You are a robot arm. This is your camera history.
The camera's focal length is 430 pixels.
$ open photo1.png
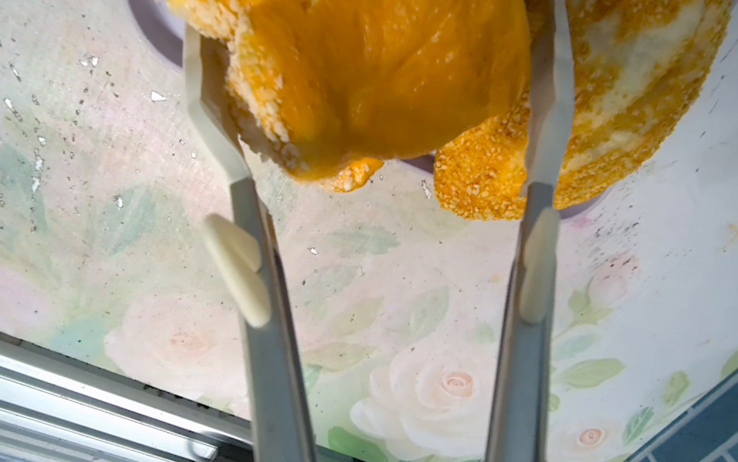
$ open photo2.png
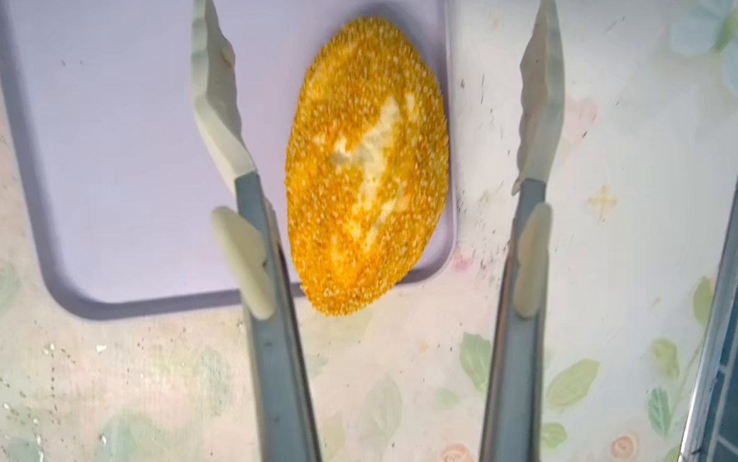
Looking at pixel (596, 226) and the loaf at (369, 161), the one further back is pixel (596, 226).
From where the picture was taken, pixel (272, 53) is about 11 in away.
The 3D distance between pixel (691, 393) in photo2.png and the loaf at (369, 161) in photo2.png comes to 14 in.
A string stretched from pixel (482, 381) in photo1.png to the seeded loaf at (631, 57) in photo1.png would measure 10 in.
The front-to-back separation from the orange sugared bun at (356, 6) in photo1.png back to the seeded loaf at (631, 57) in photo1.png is 2 in.
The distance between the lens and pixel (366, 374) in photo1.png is 13 in.
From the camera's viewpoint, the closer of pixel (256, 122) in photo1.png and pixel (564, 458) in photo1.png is pixel (256, 122) in photo1.png.
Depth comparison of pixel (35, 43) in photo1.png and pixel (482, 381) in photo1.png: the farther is pixel (482, 381) in photo1.png.
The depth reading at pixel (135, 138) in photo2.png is 11 in.
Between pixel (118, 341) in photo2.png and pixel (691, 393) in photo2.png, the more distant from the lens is pixel (691, 393) in photo2.png.
